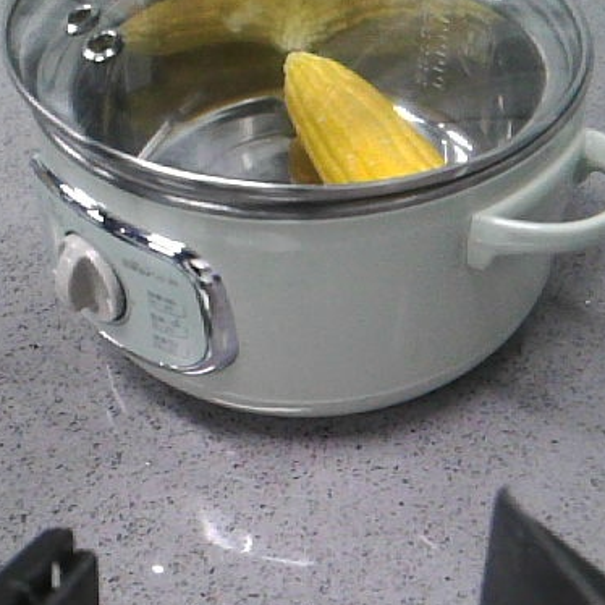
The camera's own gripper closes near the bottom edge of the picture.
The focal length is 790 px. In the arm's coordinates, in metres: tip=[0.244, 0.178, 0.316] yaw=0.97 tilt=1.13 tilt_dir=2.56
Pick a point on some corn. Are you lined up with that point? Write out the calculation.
Corn: at (356, 138)
Going straight down, the gripper lands: below the picture
Gap right in the picture ≈ 0.032 m
Gap up in the picture ≈ 0.272 m
Picture right, in the arm's axes = (cos(yaw), sin(yaw)) = (cos(0.97), sin(0.97)) = (0.565, 0.825)
Picture up, in the arm's axes = (-sin(yaw), cos(yaw)) = (-0.825, 0.565)
Move = gap right × picture right + gap up × picture up = 0.032 × (0.565, 0.825) + 0.272 × (-0.825, 0.565) = (-0.206, 0.180) m
New position = tip + move = (0.244, 0.178) + (-0.206, 0.180) = (0.038, 0.358) m
Distance to move = √((-0.206)² + 0.180²) = 0.274 m
Lined up (within 0.02 m)? 0.274 ≥ 0.02, so no
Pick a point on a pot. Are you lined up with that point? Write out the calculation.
Pot: at (272, 295)
Going straight down, the gripper lands: below the picture
Gap right in the picture ≈ -0.007 m
Gap up in the picture ≈ 0.165 m
Picture right, in the arm's axes = (cos(yaw), sin(yaw)) = (cos(0.97), sin(0.97)) = (0.565, 0.825)
Picture up, in the arm's axes = (-sin(yaw), cos(yaw)) = (-0.825, 0.565)
Move = gap right × picture right + gap up × picture up = -0.007 × (0.565, 0.825) + 0.165 × (-0.825, 0.565) = (-0.140, 0.087) m
New position = tip + move = (0.244, 0.178) + (-0.140, 0.087) = (0.104, 0.265) m
Distance to move = √((-0.140)² + 0.087²) = 0.165 m
Lined up (within 0.02 m)? 0.165 ≥ 0.02, so no
